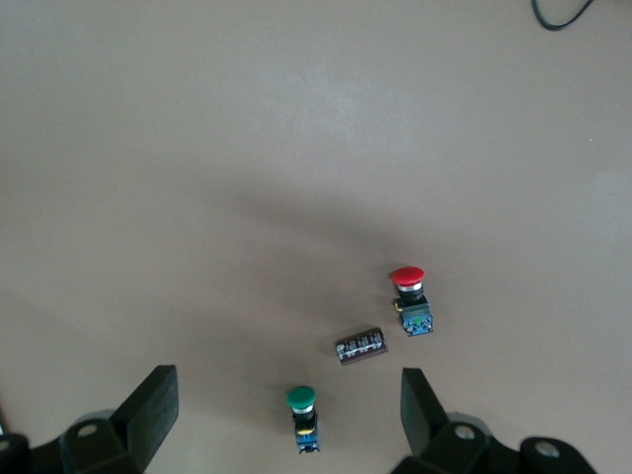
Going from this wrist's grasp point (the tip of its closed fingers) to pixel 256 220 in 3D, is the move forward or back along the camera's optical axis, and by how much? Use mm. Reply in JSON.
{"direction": "forward", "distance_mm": 306}

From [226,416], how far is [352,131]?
16.41 inches

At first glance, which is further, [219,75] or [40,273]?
[40,273]

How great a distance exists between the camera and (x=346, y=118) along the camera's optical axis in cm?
44.0

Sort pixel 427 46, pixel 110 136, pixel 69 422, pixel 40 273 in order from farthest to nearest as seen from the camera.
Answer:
1. pixel 69 422
2. pixel 40 273
3. pixel 110 136
4. pixel 427 46

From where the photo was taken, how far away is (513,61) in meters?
0.420

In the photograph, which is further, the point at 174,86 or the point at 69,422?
the point at 69,422

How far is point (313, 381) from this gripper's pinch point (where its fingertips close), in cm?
37.5

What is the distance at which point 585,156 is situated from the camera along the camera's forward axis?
1.439ft

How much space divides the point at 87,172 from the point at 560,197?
0.571m

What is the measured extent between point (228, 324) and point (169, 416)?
368 mm

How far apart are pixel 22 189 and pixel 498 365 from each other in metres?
0.649

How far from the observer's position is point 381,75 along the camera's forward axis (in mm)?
429

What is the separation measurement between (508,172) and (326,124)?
220mm

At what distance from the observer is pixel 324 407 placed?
0.521 meters

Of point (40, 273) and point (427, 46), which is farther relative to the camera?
point (40, 273)

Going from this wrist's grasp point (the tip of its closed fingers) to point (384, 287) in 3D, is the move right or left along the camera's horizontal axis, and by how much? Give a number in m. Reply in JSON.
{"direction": "right", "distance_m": 0.094}

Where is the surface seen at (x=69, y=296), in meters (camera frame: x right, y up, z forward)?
(-0.329, -0.077, 0.501)

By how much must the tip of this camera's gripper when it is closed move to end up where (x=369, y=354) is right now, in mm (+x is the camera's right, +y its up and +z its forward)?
(74, -83, 309)

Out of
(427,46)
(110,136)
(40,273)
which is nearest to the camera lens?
(427,46)

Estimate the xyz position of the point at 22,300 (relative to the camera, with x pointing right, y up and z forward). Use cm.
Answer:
(-39.5, -8.3, 50.5)

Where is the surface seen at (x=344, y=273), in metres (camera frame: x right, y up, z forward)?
(0.032, -0.043, 0.480)

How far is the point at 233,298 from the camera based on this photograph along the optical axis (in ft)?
1.616

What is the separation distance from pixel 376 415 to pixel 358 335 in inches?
4.88

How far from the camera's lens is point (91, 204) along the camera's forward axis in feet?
1.553

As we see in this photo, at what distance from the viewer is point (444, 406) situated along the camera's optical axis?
51.5cm

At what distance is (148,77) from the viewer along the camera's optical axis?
438mm
